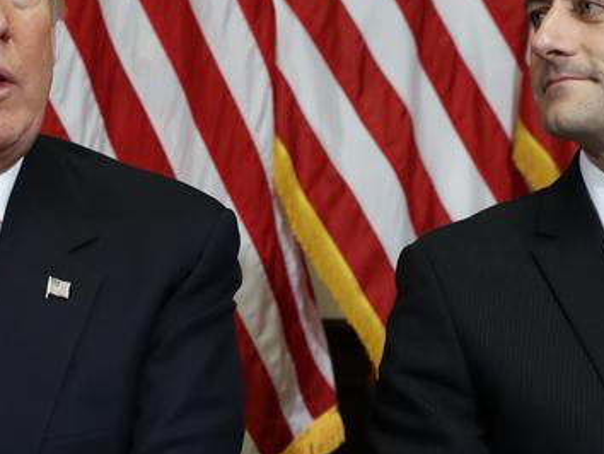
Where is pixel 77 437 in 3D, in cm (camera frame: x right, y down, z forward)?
(-32, 30, 213)

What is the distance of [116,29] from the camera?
3.34 m

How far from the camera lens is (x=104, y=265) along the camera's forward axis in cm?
221

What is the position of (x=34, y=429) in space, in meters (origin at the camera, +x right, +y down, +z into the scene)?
(-0.37, 0.28, 2.09)

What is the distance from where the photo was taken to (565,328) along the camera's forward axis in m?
2.33

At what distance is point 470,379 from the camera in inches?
92.7

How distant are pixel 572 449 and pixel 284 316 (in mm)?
1177

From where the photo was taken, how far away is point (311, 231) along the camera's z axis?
331cm

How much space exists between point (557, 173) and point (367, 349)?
565mm

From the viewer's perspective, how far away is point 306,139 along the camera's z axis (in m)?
3.33

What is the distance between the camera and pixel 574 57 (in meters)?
2.46

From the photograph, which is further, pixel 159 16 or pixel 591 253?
pixel 159 16

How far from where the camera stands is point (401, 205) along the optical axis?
3336mm

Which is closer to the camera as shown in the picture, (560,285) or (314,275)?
(560,285)

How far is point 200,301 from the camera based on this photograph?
226 centimetres

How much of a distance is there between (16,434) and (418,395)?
0.64 metres

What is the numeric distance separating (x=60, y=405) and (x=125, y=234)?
11.3 inches

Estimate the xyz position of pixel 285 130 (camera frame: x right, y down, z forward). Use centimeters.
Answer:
(-4, -22, 334)

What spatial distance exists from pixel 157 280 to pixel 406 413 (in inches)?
18.1

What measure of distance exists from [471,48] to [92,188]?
127 cm

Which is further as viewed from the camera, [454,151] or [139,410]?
[454,151]
